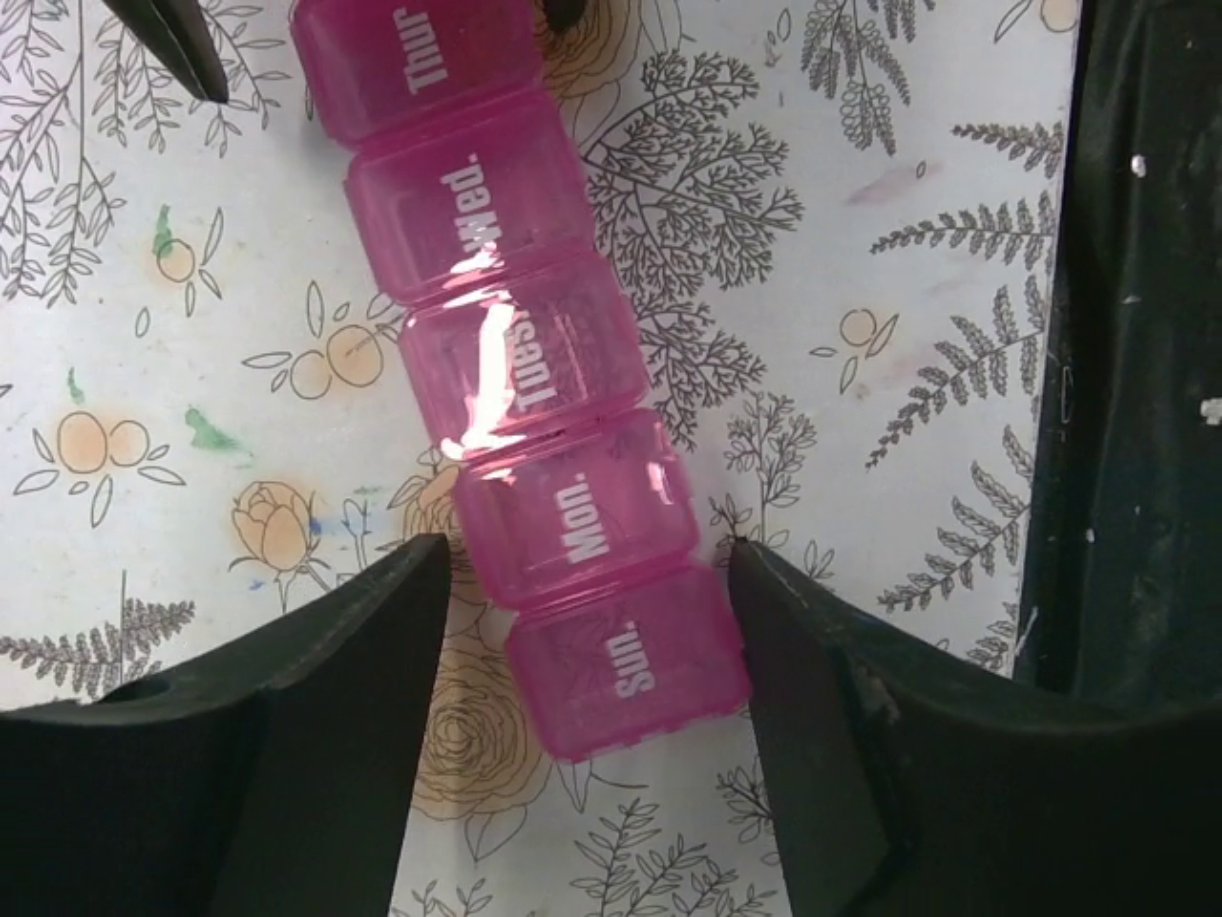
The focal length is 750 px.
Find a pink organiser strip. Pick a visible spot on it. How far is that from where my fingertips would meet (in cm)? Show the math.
Where the fingertips would meet: at (589, 556), depth ≈ 14.9 cm
Pink organiser strip: at (520, 344), depth ≈ 13.2 cm
Forward = object depth − fingertip depth = 13.2 − 14.9 = -1.7 cm
Right of the fingertips ≈ -1.2 cm
Down from the fingertips ≈ -3.9 cm
Total distance = √(forward² + right² + down²) = √((-1.7)² + (-1.2)² + (-3.9)²) = 4.4 cm
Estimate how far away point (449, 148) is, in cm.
12.9
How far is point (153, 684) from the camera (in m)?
0.077
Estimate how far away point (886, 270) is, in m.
0.149
